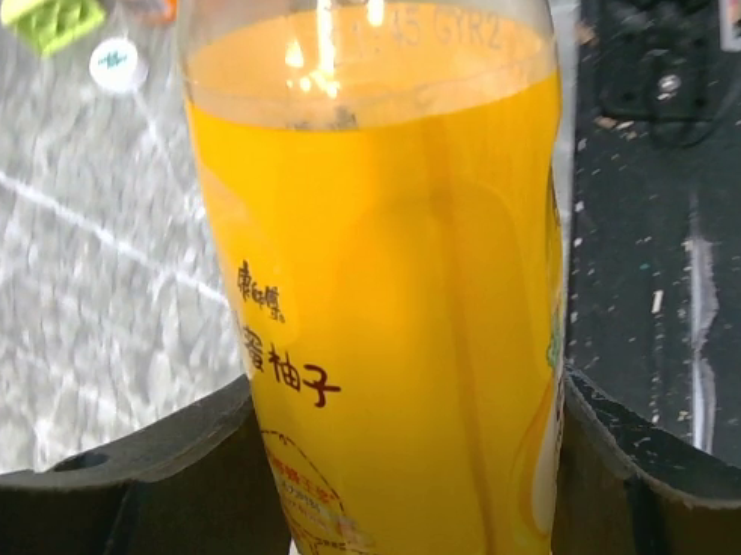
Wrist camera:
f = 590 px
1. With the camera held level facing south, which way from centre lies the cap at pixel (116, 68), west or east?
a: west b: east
b
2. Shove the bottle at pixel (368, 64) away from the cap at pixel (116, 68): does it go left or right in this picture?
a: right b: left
a
